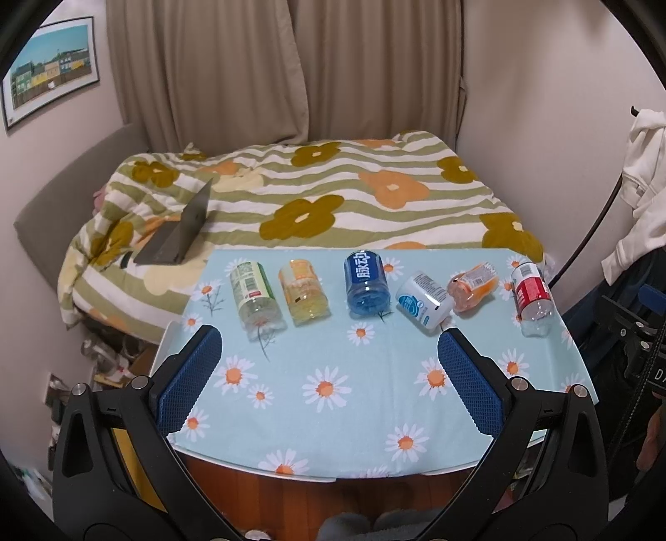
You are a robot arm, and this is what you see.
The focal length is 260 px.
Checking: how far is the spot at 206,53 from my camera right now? About 102.0 cm from the camera.
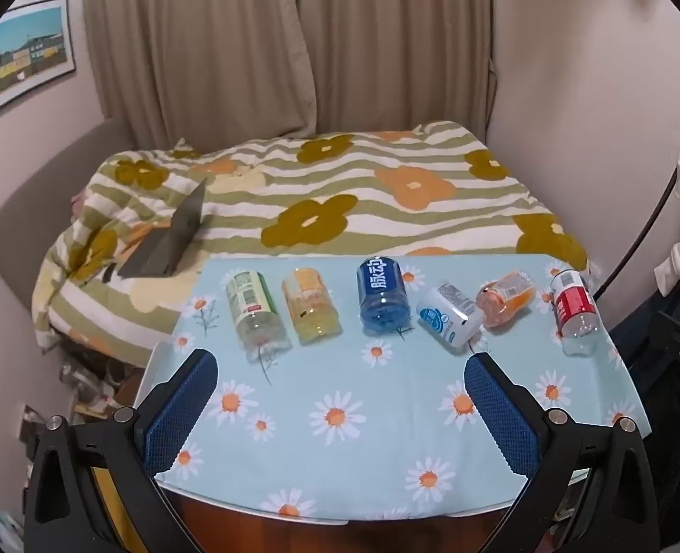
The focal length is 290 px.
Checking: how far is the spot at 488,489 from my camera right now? About 22.9 cm from the camera.
